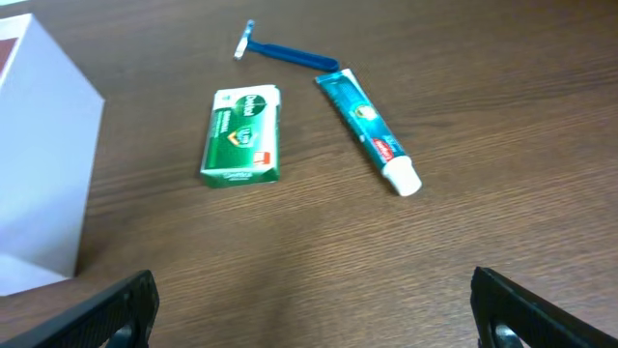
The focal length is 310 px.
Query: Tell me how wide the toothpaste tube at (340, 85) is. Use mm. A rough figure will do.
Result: 24 mm
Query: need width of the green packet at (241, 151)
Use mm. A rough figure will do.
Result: 56 mm
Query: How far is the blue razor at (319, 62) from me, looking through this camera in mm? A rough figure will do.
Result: 314 mm
